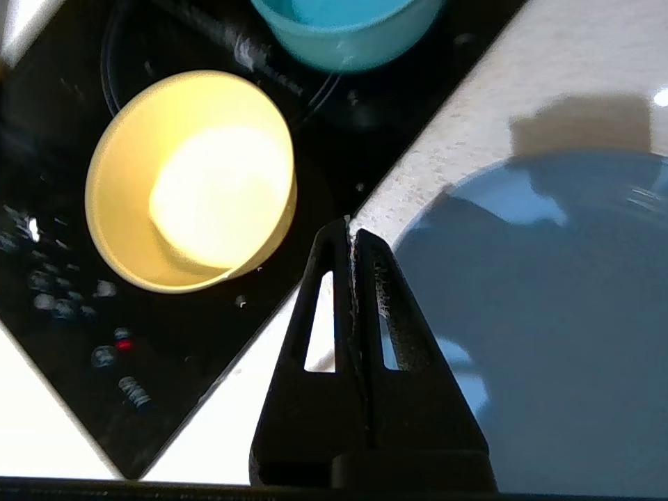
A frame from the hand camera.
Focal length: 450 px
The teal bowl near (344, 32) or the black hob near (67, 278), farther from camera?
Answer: the black hob
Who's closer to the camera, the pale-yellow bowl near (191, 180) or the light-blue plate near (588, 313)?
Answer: the light-blue plate
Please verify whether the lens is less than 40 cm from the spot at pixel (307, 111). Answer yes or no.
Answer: yes
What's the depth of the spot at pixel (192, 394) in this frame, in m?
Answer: approximately 0.265 m
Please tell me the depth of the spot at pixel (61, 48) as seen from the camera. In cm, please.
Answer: approximately 33.1 cm
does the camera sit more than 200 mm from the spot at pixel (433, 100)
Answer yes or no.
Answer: yes
